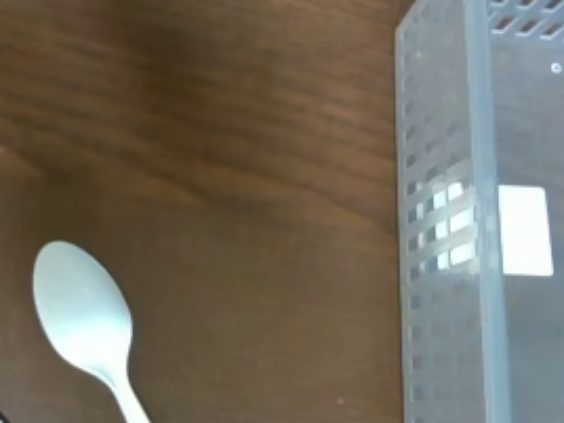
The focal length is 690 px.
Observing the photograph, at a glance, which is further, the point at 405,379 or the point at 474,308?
the point at 405,379

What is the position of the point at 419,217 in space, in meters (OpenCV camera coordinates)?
(0.059, 0.004, 0.321)

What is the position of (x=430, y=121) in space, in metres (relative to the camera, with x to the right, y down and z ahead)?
(0.063, -0.039, 0.322)

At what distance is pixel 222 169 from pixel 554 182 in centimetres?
17.2

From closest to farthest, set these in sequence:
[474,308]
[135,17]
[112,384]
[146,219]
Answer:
[474,308]
[112,384]
[146,219]
[135,17]

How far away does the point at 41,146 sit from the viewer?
0.306m

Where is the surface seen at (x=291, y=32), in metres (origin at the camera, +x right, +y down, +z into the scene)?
(0.003, -0.090, 0.362)

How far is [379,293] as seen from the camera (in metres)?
0.337

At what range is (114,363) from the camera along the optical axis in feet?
0.939

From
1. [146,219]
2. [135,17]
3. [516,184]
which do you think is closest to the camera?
[146,219]

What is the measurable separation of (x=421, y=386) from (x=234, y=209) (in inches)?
4.52

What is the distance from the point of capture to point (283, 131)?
1.133ft

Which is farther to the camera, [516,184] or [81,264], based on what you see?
[516,184]

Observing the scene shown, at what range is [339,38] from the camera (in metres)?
0.369

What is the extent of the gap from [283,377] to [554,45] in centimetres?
22.9

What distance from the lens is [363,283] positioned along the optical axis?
1.104 feet

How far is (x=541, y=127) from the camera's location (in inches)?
15.19

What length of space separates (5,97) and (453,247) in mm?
208

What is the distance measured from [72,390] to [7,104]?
0.446 ft

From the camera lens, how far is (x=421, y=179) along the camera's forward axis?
0.323 meters

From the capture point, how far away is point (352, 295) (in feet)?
1.093

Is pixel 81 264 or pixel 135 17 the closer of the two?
pixel 81 264

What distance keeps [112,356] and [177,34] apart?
162mm
